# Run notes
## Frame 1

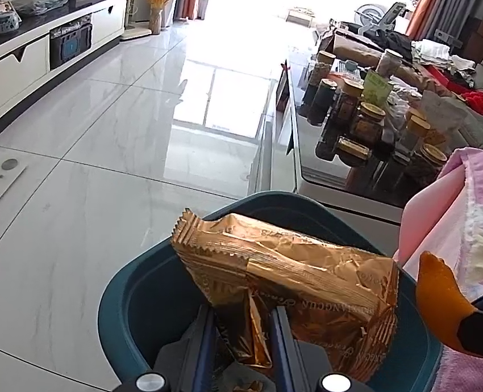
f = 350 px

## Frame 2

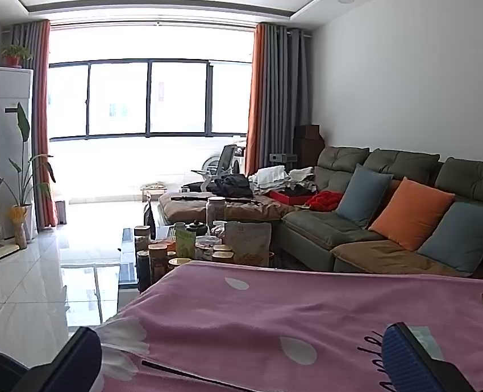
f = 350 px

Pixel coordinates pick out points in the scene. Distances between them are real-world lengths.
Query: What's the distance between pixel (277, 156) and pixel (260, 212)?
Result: About 125.6 cm.
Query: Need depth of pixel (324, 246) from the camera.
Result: About 191.7 cm.
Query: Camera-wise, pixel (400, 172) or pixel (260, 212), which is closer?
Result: Pixel (400, 172).
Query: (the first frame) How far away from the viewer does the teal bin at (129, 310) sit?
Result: About 18.9 cm.
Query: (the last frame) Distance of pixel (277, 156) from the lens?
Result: About 361.3 cm.
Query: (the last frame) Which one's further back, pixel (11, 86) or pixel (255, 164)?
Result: Pixel (255, 164).
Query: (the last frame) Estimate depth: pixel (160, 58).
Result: About 464.8 cm.
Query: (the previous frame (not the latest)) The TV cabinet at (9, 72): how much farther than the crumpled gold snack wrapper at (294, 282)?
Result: About 112.7 cm.
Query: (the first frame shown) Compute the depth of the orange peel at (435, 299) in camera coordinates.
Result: About 13.4 cm.
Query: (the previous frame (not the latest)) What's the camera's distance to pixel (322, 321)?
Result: About 12.0 cm.
